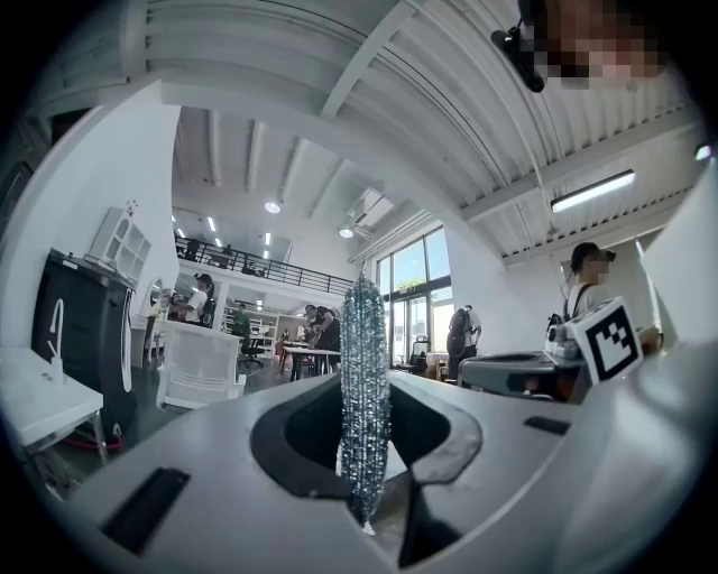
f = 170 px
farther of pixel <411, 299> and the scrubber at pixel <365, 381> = pixel <411, 299>
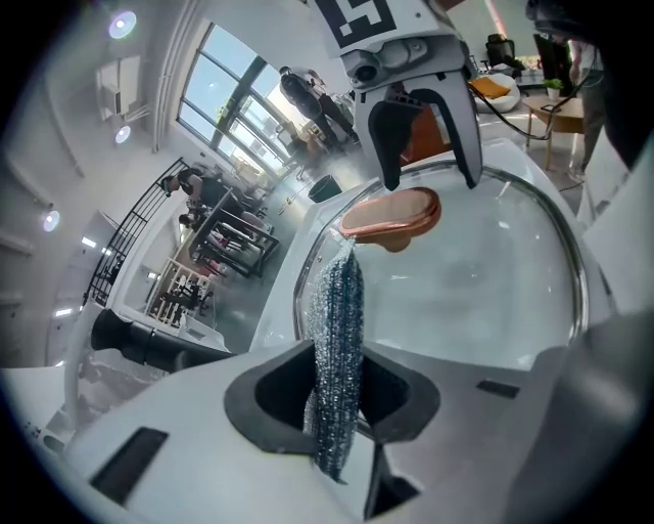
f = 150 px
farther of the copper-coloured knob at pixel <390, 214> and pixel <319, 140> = pixel <319, 140>
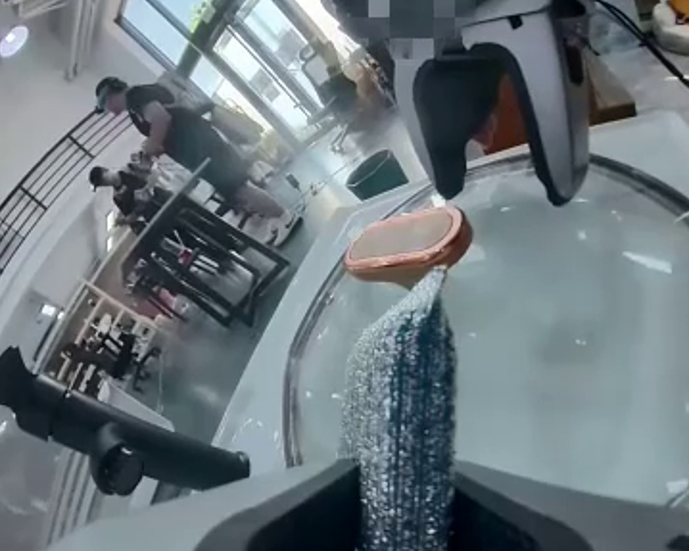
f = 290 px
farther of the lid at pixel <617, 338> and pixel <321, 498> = the lid at pixel <617, 338>
